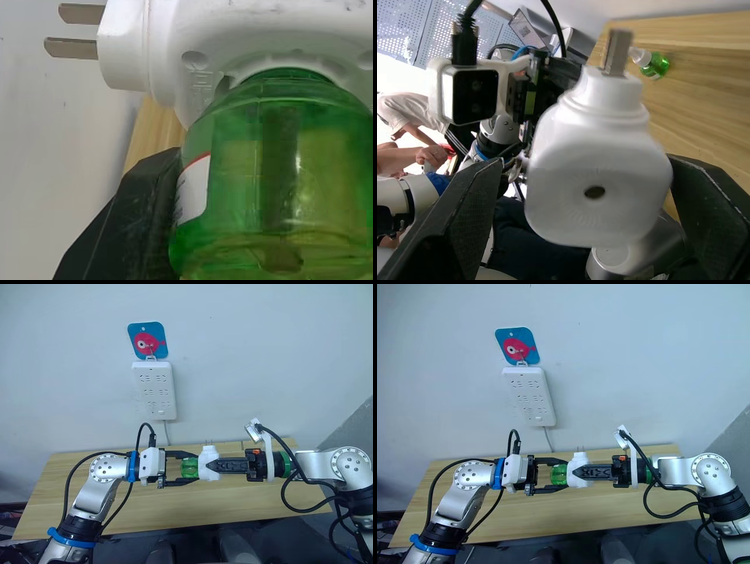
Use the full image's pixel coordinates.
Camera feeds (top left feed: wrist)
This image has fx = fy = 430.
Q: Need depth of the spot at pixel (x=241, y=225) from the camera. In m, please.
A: 0.062m
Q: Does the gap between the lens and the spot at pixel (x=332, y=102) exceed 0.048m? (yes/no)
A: yes
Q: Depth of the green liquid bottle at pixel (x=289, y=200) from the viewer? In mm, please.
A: 61mm
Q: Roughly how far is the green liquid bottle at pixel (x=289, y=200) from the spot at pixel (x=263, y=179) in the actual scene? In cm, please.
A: 0.5cm
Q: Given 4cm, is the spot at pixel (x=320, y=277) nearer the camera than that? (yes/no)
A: no
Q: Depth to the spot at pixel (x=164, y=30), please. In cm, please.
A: 8.8cm
